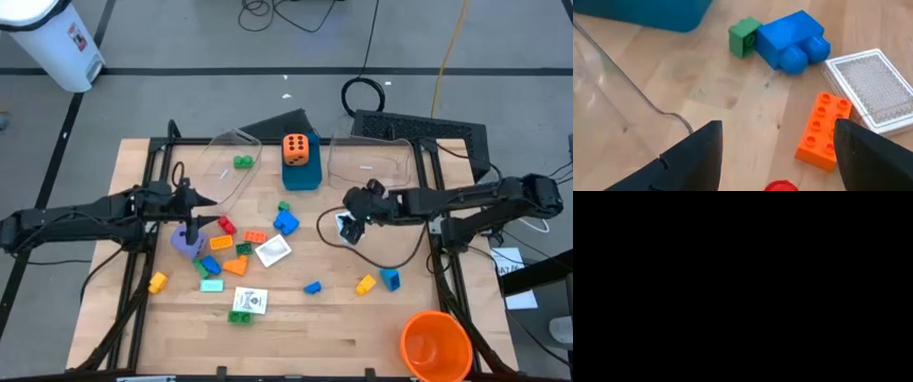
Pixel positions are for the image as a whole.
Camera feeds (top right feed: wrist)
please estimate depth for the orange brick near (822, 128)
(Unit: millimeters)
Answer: Roughly 248 millimeters.
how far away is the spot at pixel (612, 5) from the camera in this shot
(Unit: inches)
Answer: Approximately 13.2 inches.
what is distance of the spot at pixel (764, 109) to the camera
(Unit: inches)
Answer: I'd estimate 11.2 inches.
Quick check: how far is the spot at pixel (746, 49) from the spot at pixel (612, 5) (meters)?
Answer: The distance is about 0.164 meters.
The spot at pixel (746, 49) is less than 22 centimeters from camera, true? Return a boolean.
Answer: false
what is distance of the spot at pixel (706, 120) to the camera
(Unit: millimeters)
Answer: 275 millimeters from the camera.
